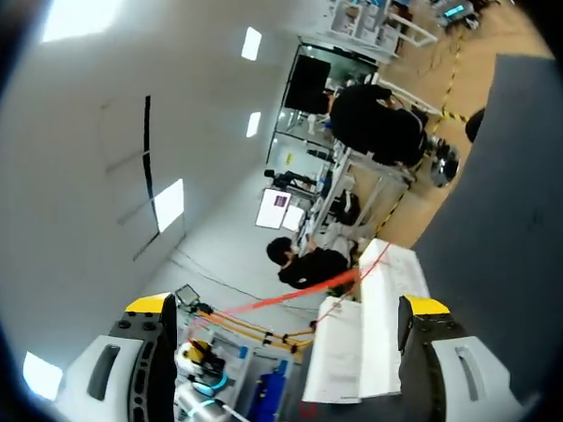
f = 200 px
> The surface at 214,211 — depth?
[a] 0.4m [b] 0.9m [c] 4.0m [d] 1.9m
c
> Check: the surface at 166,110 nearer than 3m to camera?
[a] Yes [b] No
a
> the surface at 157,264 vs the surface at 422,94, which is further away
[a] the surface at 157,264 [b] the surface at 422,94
a
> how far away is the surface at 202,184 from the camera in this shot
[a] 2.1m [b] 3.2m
b
